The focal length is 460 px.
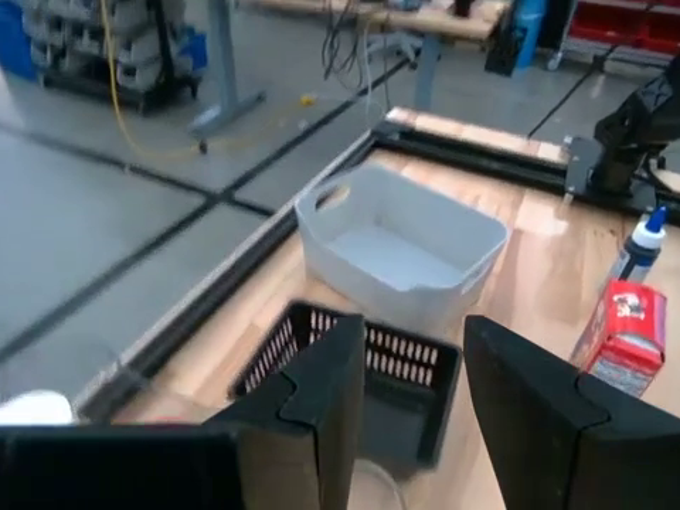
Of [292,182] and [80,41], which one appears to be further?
[80,41]

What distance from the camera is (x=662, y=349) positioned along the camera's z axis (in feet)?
0.92

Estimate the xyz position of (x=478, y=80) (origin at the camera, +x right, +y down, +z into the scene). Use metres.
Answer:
(1.095, -1.383, 3.552)

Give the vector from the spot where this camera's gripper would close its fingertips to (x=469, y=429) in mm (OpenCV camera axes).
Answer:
(89, 125, 261)

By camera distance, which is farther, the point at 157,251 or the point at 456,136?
the point at 157,251

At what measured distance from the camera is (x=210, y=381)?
1.328ft

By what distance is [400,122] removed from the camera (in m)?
0.81

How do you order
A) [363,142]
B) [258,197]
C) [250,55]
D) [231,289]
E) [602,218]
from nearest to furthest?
1. [231,289]
2. [602,218]
3. [363,142]
4. [258,197]
5. [250,55]

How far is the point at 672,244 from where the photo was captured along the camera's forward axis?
58.0 cm

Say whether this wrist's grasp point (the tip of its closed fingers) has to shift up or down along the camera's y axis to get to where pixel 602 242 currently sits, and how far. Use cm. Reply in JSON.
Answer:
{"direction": "up", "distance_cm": 3.6}

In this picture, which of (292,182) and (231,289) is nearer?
(231,289)

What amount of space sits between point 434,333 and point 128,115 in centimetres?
287.4

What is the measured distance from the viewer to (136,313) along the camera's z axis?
1.60 metres

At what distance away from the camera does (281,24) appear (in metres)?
4.55

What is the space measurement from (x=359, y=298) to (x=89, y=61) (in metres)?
3.03

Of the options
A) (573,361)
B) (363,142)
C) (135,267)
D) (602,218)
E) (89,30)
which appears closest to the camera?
(573,361)

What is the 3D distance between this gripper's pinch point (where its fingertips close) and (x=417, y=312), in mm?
312

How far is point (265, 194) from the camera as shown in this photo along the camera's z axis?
2222 millimetres

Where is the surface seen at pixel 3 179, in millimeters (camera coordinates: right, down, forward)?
(-1551, -351, 2231)

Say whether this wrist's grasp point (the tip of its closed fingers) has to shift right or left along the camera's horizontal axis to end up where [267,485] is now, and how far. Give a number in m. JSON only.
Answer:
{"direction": "left", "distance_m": 0.025}

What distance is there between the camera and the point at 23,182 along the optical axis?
2.22m

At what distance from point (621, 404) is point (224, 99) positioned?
3.06 m

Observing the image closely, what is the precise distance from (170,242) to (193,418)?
5.373 feet

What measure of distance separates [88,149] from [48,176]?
29.5 cm

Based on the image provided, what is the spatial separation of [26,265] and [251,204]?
0.89 metres

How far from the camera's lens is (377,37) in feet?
12.76

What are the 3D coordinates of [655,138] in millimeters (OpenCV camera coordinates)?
(405, -150, 556)
